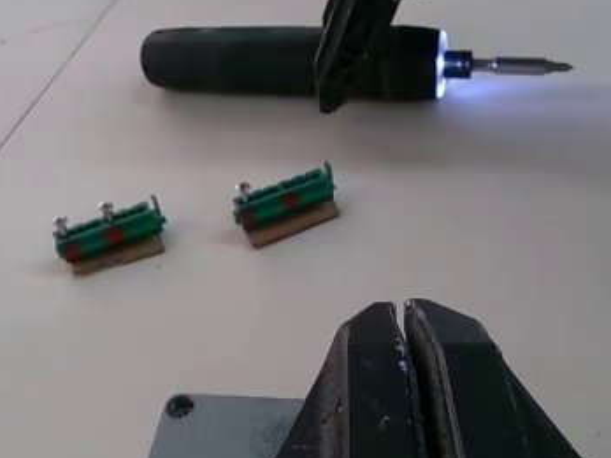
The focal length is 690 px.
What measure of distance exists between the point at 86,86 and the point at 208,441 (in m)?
0.311

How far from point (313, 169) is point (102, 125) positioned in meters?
0.133

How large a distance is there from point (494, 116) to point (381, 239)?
108 mm

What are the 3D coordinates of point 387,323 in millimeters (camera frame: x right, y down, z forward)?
(10, 11, 83)

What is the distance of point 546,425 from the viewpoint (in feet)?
0.222

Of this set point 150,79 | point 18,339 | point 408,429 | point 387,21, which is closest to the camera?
point 408,429

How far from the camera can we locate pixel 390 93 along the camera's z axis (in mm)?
368

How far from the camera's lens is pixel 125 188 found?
1.164 feet

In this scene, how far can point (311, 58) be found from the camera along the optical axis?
364 mm

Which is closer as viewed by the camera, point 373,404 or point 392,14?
point 373,404

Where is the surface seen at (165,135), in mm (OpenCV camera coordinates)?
(-75, -50, 383)

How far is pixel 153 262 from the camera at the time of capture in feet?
1.030

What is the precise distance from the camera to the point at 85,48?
472mm

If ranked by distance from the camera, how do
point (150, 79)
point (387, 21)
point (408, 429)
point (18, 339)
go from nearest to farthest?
point (408, 429)
point (18, 339)
point (387, 21)
point (150, 79)

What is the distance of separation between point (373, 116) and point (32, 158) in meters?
0.186

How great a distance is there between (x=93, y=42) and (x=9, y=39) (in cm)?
6.7

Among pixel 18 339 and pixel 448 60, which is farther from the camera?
pixel 448 60

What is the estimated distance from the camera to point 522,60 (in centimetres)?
37.8

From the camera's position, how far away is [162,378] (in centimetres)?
26.8

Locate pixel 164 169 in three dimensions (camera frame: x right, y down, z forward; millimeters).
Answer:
(-72, -30, 362)

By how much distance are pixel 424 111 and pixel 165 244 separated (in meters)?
0.154

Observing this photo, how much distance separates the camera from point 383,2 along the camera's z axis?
32.7cm

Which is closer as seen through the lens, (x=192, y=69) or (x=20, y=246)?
(x=20, y=246)
